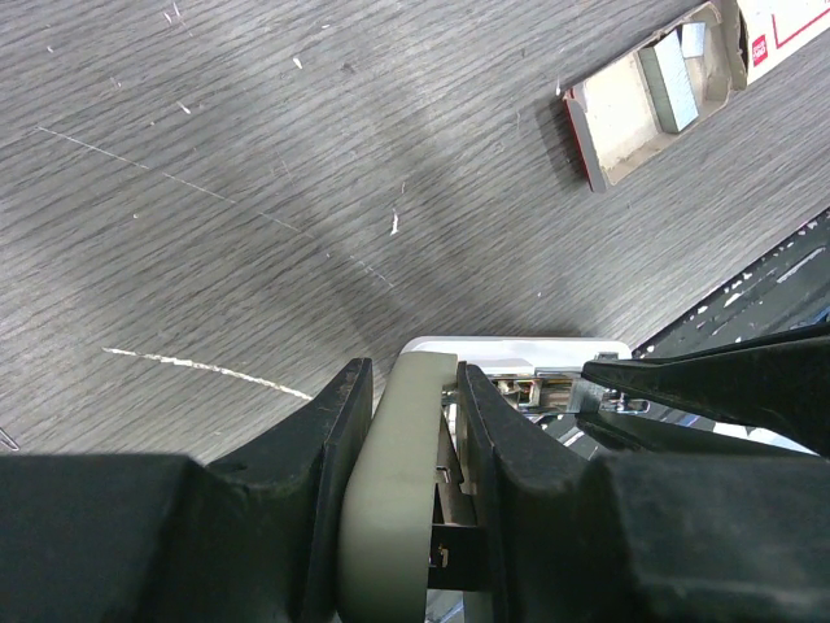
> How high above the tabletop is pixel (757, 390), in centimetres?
10.5 centimetres
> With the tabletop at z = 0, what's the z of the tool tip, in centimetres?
3.9 centimetres
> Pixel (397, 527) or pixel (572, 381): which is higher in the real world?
pixel (397, 527)
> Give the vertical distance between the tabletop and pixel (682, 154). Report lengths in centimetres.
0.0 centimetres
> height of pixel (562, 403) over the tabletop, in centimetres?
3.9 centimetres
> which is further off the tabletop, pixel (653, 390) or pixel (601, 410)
pixel (653, 390)
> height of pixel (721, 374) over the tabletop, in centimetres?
9.4 centimetres
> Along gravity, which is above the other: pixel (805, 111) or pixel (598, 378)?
pixel (598, 378)
